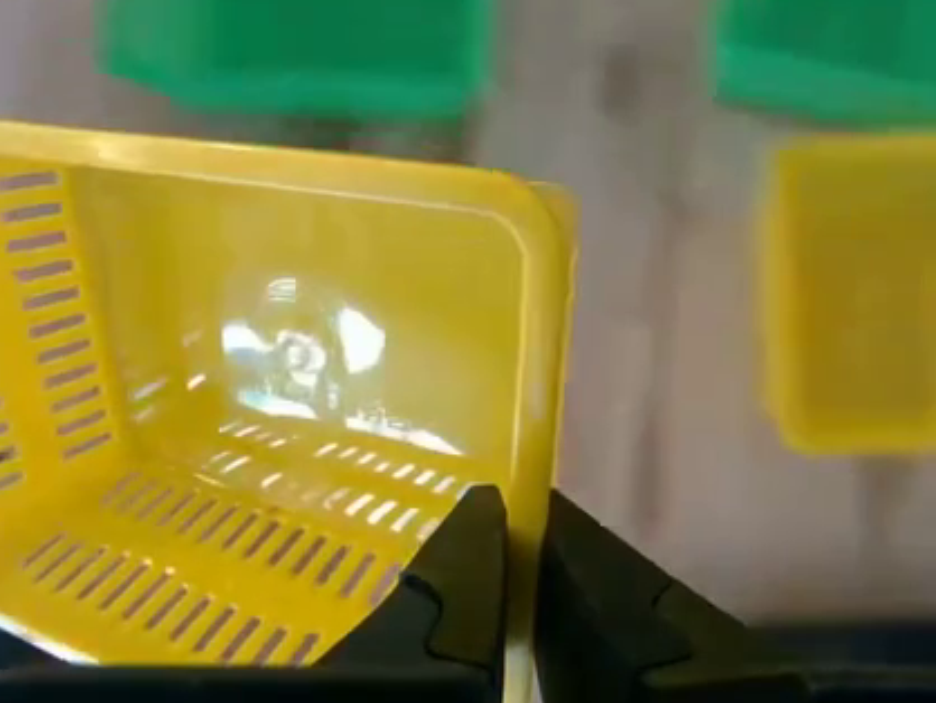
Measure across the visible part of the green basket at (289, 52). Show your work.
Real span ≈ 17.9 cm
Edge pixels: (101, 53), (484, 53)
Span in pixels = 484 − 101 = 383 px
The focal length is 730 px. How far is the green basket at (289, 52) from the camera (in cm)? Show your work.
Distance from the camera = focal length × real span / span in pixels = 730 × 17.9 / 383 = 34.1 cm
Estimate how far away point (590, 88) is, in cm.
33.0
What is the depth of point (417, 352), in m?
0.162
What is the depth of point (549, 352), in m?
0.085
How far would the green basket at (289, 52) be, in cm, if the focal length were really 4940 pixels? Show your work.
Distance from the camera = focal length × real span / span in pixels = 4940 × 17.9 / 383 = 230.9 cm
